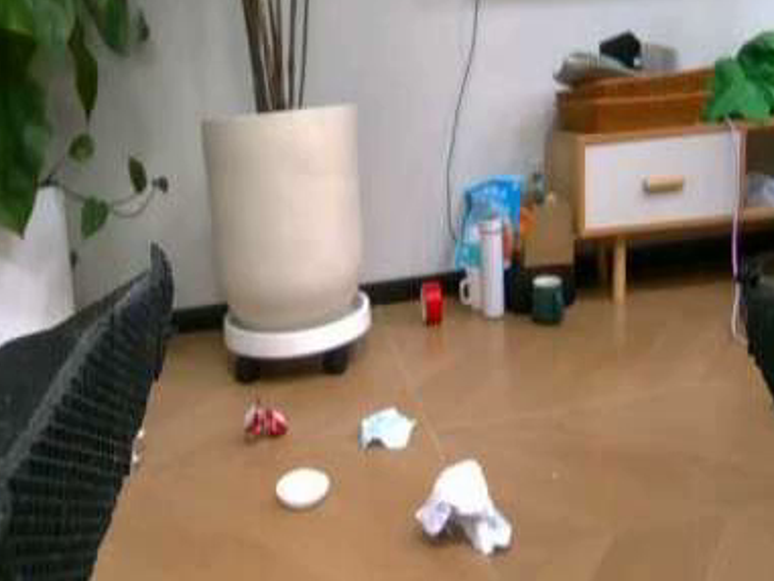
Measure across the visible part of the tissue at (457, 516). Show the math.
Real size: about 10.4 cm
Edges: (427, 533), (490, 500)
Apparent size = sqrt((490 - 427)^2 + (533 - 500)^2) = 71 px
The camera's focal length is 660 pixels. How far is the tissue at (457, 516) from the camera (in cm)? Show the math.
Distance = focal length * real size / apparent size = 660 * 10.4 / 71 = 96.7 cm
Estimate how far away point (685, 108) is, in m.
1.925
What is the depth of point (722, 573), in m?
0.902
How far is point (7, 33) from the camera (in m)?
1.455
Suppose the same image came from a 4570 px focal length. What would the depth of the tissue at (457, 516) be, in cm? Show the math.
Distance = focal length * real size / apparent size = 4570 * 10.4 / 71 = 669.4 cm
